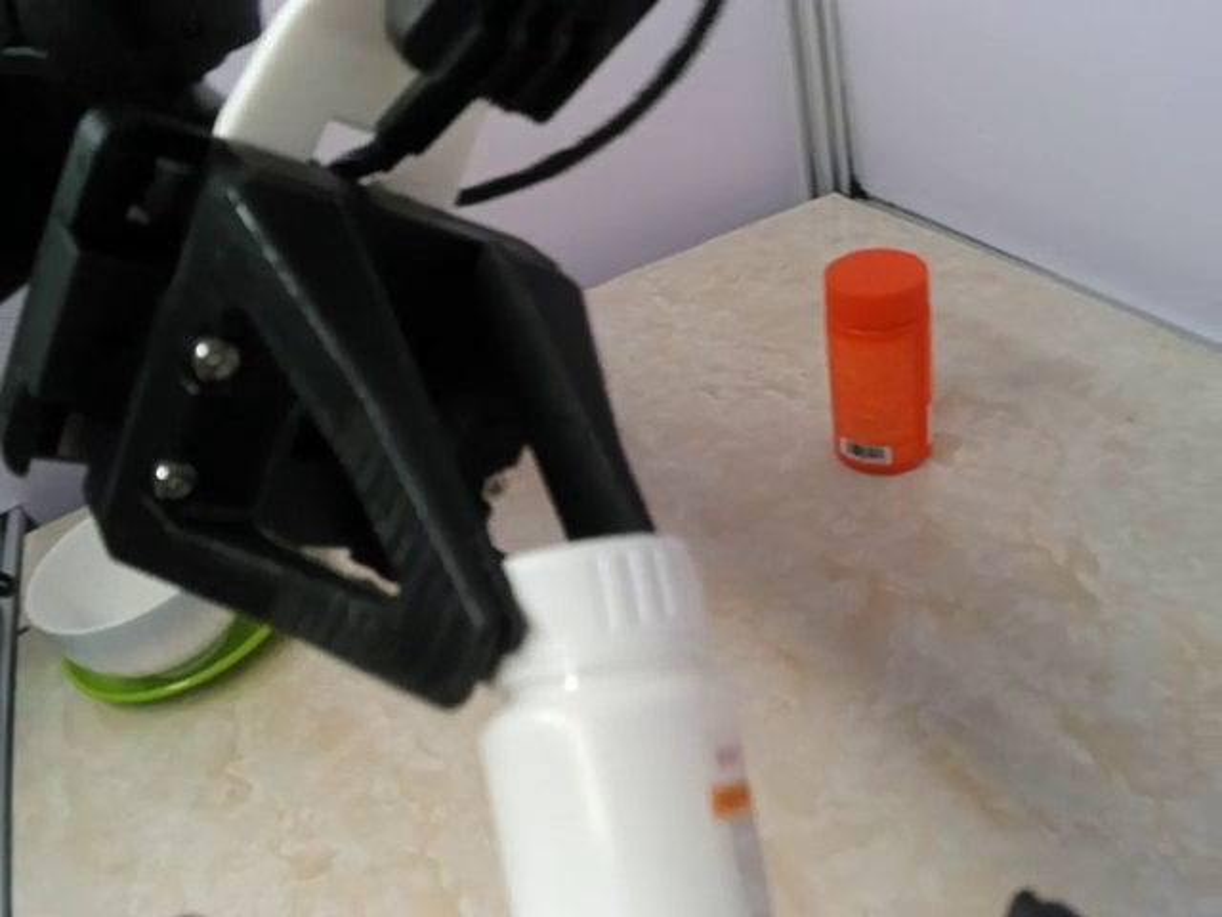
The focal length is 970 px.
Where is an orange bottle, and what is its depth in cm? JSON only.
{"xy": [881, 325], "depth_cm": 45.0}
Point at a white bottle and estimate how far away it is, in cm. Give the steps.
Position in the image: (613, 753)
Edges: (486, 765), (731, 718)
Apparent size = √((731 − 486)² + (765 − 718)²) = 249 px
Actual size ≈ 3.0 cm
Depth = focal length × actual size / apparent size = 970 × 3.0 / 249 = 11.7 cm
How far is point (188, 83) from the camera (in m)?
0.198
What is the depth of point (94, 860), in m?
0.392
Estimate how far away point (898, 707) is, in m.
0.382
